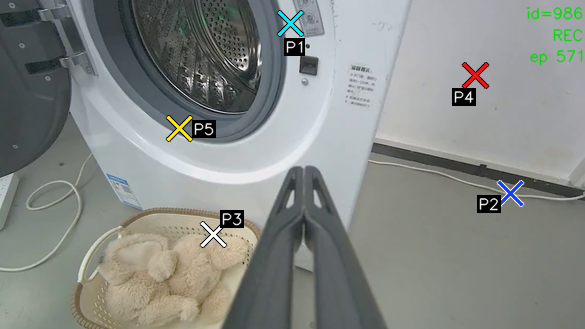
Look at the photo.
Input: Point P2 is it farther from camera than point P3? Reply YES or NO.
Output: YES.
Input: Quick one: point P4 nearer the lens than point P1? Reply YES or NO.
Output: NO.
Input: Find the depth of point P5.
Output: Approximately 18.5 in.
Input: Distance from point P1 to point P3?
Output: Approximately 18.0 in.
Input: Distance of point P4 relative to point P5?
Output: Approximately 30.0 in.
